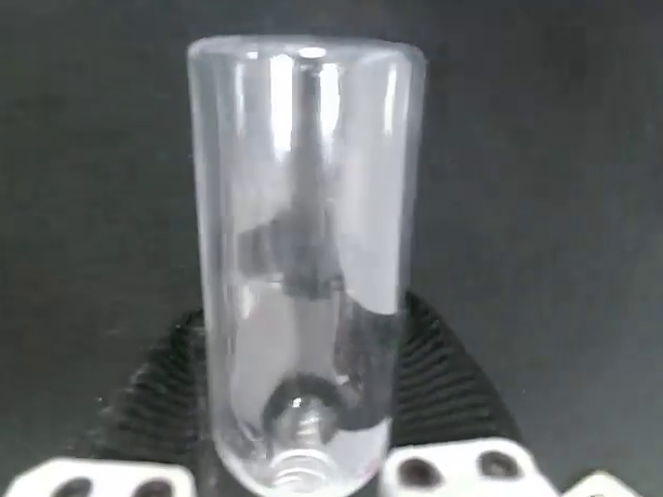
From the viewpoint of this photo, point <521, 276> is 15.6 centimetres away.
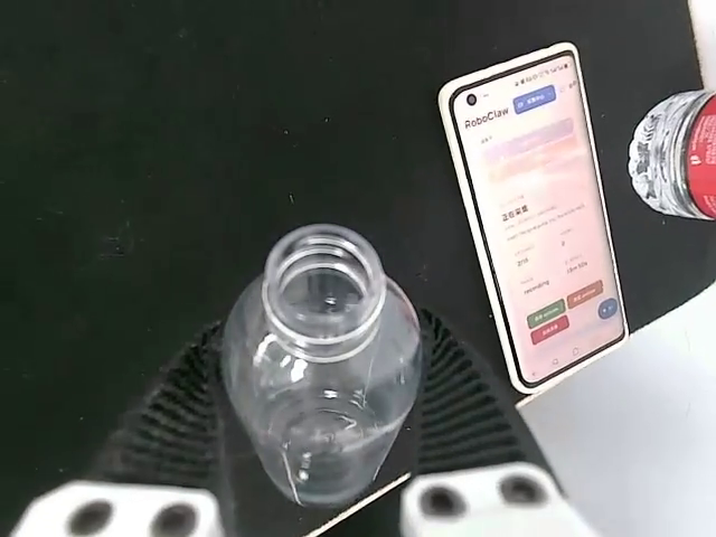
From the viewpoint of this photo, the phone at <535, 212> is 24.4 centimetres away.
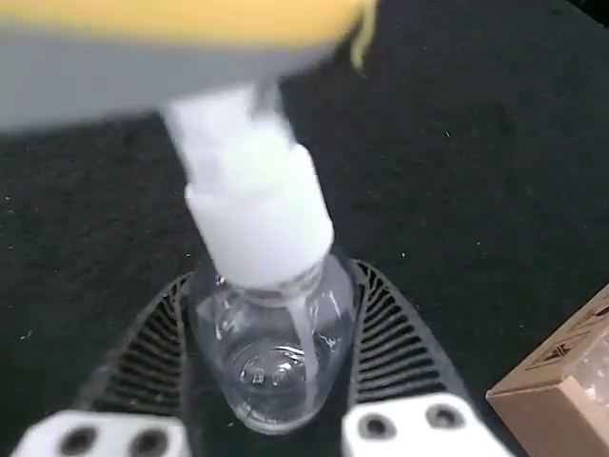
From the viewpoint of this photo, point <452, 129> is 27.1 centimetres away.
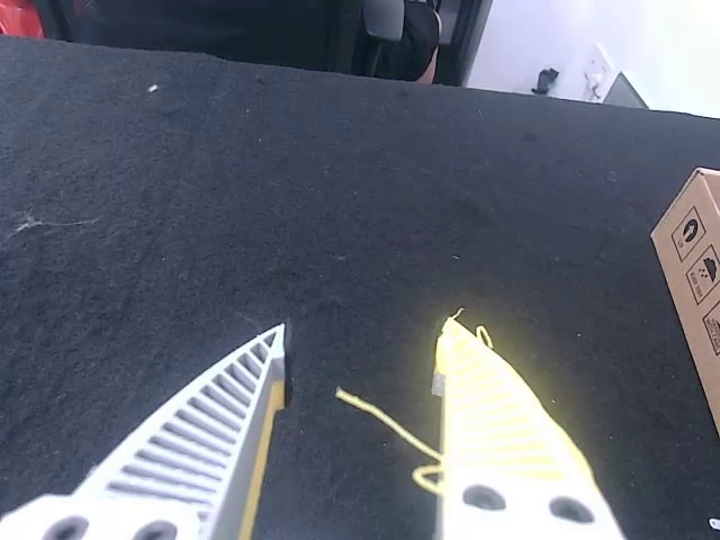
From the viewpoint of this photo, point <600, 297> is 29.0 centimetres away.
